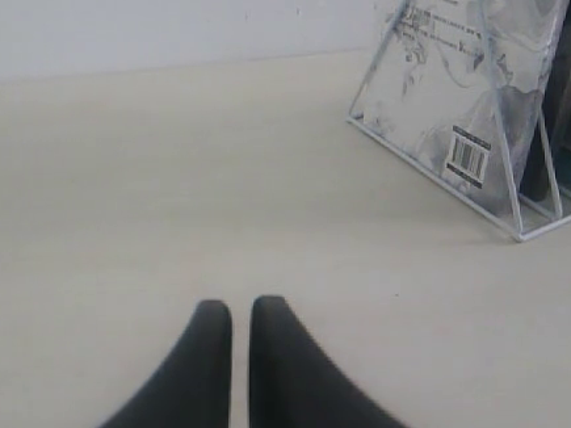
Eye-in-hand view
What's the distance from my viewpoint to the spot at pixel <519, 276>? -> Roughly 0.403 m.
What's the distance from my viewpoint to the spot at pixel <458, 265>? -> Roughly 0.411 m.
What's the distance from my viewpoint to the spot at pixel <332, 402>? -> Roughly 0.084 m.
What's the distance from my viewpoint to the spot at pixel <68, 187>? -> Roughly 0.486 m.
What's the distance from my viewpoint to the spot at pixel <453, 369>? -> Roughly 0.343 m.
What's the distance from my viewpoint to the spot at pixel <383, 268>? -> Roughly 0.409 m.
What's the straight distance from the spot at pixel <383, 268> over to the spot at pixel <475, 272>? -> ~0.054 m
